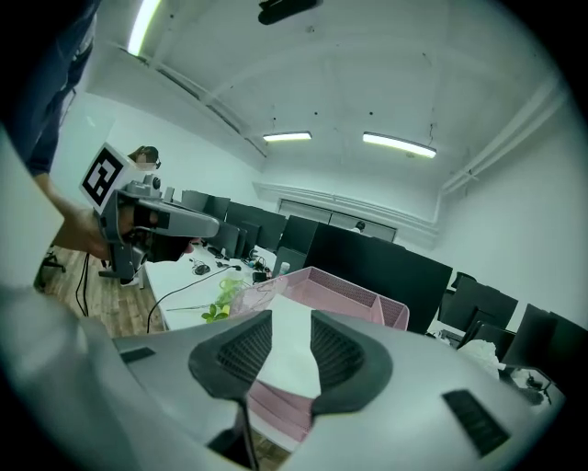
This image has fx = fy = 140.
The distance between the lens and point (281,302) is 0.28 m.
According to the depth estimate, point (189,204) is 1.00 m from the camera.
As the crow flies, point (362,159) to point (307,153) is 1.51 m.
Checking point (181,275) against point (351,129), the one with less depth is point (181,275).
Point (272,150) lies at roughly 4.09 m from the camera.
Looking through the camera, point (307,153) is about 3.55 m away.
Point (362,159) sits 2.90 m from the camera.
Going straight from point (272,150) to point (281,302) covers 4.88 m.
